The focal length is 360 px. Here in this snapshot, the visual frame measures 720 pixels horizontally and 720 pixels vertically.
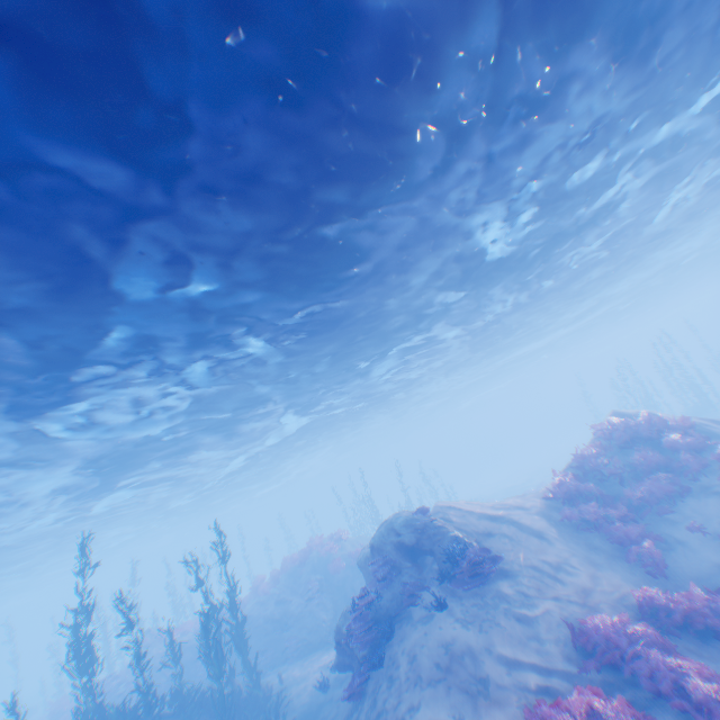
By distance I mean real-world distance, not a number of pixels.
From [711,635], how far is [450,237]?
12550mm

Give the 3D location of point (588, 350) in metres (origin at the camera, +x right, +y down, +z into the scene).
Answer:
(45.39, -1.90, 71.38)

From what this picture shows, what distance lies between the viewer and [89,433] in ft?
50.2

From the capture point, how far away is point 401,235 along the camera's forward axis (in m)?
11.6

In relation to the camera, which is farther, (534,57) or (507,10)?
(534,57)

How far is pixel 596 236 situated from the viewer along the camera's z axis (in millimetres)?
18656

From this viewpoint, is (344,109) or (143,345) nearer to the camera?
(344,109)

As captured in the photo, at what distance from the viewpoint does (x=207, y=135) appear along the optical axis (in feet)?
21.4

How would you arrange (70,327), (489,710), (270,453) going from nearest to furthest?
(489,710) → (70,327) → (270,453)

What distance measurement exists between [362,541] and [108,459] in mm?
17810

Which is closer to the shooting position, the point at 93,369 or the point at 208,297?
the point at 208,297

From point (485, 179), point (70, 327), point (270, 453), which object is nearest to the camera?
point (70, 327)

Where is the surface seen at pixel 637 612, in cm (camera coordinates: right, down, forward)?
(676, 616, 877)

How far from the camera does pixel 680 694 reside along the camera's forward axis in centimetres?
667

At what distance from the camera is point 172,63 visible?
5406 millimetres

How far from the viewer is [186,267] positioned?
9.13m

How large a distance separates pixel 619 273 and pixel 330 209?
27.3 m

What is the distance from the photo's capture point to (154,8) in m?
4.81

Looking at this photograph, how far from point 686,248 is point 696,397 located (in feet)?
48.4

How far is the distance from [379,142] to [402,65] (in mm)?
1513

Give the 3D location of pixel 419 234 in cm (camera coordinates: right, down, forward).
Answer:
(197, -418, 1200)

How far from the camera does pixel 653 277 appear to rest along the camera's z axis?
3344cm

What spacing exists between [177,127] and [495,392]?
71.4 metres
